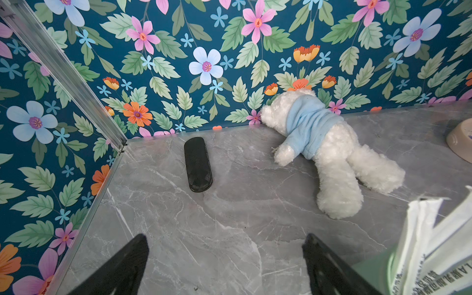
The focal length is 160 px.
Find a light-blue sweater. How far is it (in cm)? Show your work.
Position in the image: (310, 120)
Edges: (290, 146), (324, 104)
Span in pixels = sqrt((324 - 290)**2 + (146 - 104)**2) = 54 px
Actual span ~ 11.8 cm
Depth = focal length * actual span / span in pixels = 160 * 11.8 / 54 = 35.0 cm
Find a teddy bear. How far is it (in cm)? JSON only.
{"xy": [318, 133], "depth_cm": 34.3}
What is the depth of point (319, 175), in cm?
34.1
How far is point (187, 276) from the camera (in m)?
0.29
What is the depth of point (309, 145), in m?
0.35
